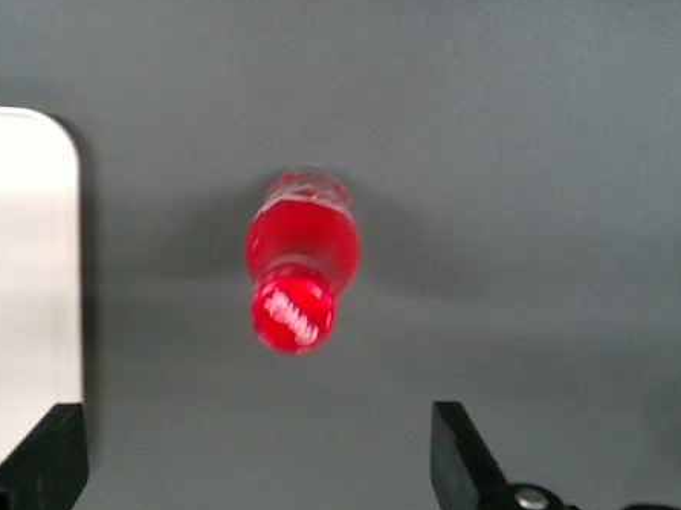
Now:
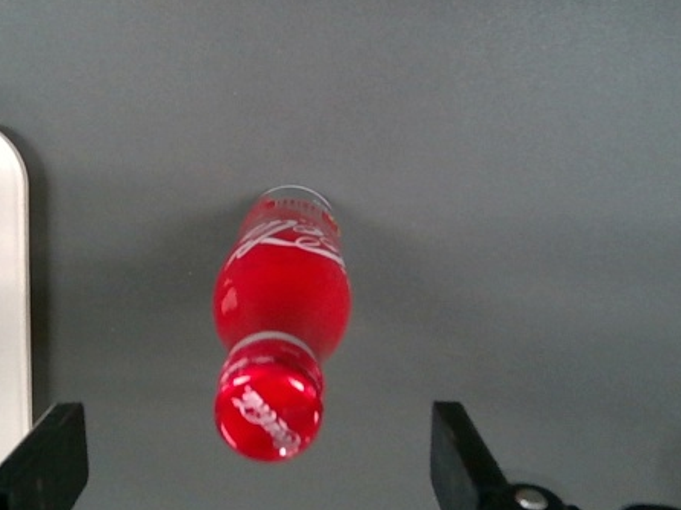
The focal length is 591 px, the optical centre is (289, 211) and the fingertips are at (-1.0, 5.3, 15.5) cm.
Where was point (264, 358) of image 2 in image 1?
[287, 272]
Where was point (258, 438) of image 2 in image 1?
[283, 334]
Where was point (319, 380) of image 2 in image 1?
[332, 297]
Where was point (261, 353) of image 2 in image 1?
[285, 269]
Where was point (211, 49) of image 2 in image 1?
[235, 45]
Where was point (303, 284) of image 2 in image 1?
[318, 226]
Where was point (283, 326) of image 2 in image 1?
[302, 252]
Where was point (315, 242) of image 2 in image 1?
[328, 198]
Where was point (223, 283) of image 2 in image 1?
[251, 232]
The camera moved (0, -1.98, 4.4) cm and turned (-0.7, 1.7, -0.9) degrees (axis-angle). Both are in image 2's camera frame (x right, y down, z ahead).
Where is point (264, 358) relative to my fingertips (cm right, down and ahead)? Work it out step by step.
Match in image 1: (287, 272)
Lens distortion: small
Corrected for the turn = (287, 272) rotated by (0.7, -1.7, 0.9) degrees = (269, 265)
Parallax in y = 265 - 358 = -93 px
Pixels from centre = 265 - 211 = 54 px
Depth = (focal length * move down - pixels from centre * move ahead) / parallax = (591 * (-1.98) - 54 * 4.4) / (-93) = (-1170.18 - 237.6) / (-93) = -1407.78 / (-93) = 15.1 cm
Right of the camera = (x - centre x) * depth / focal length = (264 - 289) * 15.1 / 591 = -0.6 cm
Down from the camera = (y - centre y) * depth / focal length = (358 - 211) * 15.1 / 591 = 3.8 cm
From the fingertips = (right, down, depth) - fingertips = (-0.6, 3.8, 15.1) - (-1.0, 5.3, 15.5) = (0.4, -1.5, -0.4) cm
Between the fingers? maybe
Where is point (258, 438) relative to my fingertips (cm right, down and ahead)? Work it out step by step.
Match in image 1: (283, 334)
Lens distortion: small
Corrected for the turn = (283, 334) rotated by (0.7, -1.7, 0.9) degrees = (264, 326)
Parallax in y = 326 - 438 = -112 px
Pixels from centre = 326 - 211 = 115 px
Depth = (focal length * move down - pixels from centre * move ahead) / parallax = (591 * (-1.98) - 115 * 4.4) / (-112) = (-1170.18 - 506) / (-112) = -1676.18 / (-112) = 15.0 cm
Right of the camera = (x - centre x) * depth / focal length = (258 - 289) * 15.0 / 591 = -0.8 cm
Down from the camera = (y - centre y) * depth / focal length = (438 - 211) * 15.0 / 591 = 5.8 cm
From the fingertips = (right, down, depth) - fingertips = (-0.8, 5.8, 15.0) - (-1.0, 5.3, 15.5) = (0.2, 0.5, -0.5) cm
Between the fingers? yes
